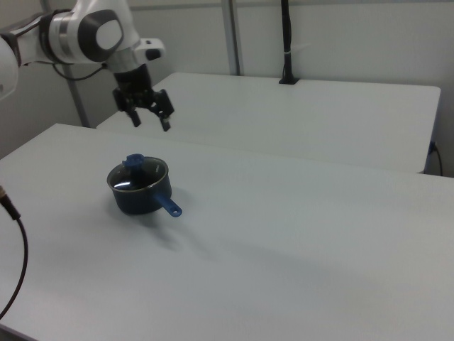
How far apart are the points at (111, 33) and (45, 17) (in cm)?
13.2
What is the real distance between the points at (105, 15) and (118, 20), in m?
0.039
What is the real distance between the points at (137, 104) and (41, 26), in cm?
26.6
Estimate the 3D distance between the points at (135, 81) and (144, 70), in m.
0.031
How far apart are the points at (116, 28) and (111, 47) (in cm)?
4.0
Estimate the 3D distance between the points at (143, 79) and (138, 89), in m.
0.026
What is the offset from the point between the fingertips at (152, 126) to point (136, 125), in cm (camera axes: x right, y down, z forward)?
-4.1, -0.5, 1.4
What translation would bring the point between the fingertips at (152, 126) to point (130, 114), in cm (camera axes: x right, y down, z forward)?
-5.1, -2.9, -0.3
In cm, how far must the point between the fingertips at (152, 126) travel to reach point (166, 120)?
6.3
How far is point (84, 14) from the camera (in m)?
0.787
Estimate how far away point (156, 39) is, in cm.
95.1
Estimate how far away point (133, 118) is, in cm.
105.4
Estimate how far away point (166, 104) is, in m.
0.973
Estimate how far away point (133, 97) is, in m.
0.993
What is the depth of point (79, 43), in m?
0.781
